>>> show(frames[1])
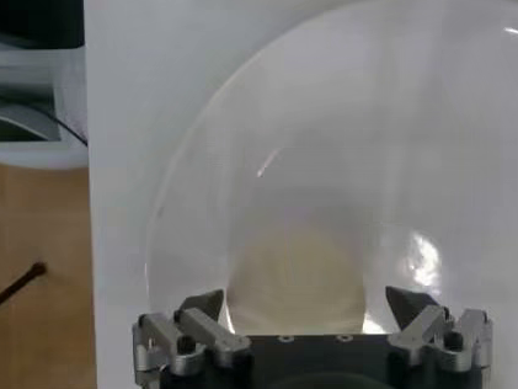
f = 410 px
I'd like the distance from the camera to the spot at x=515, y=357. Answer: 9.2 in
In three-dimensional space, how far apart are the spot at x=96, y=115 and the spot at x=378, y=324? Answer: 8.7 in
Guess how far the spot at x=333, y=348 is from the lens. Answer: 6.1 in
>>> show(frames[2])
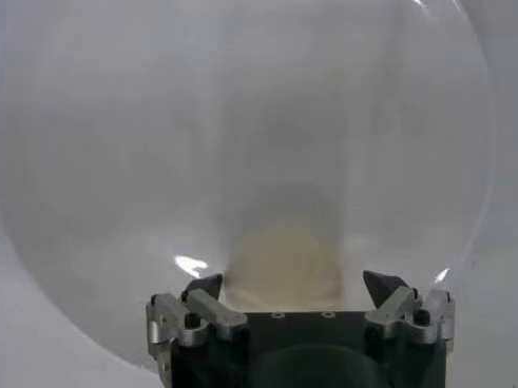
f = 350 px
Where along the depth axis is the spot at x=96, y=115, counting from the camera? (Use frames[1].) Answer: 10.0 in
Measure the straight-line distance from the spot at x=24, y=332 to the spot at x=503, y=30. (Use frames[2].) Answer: 15.8 in
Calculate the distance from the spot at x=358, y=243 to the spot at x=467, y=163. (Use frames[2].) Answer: 3.6 in
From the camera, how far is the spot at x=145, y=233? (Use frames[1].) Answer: 10.1 in
